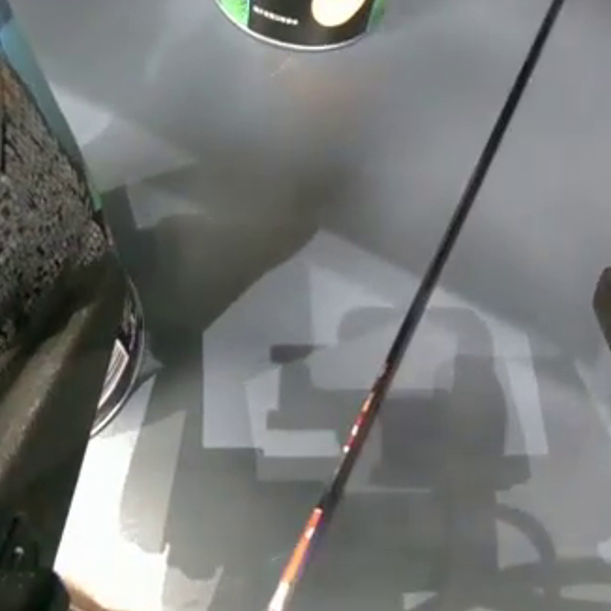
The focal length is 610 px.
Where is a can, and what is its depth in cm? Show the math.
Location: (310, 8)
Endpoints: (220, 7), (383, 7)
Size in pixels = 383 - 220 = 163 px
Real size ≈ 6.2 cm
Distance = focal length × real size / size in pixels = 610 × 6.2 / 163 = 23.2 cm
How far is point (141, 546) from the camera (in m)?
0.157
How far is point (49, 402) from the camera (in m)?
0.085
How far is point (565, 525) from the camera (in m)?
0.171
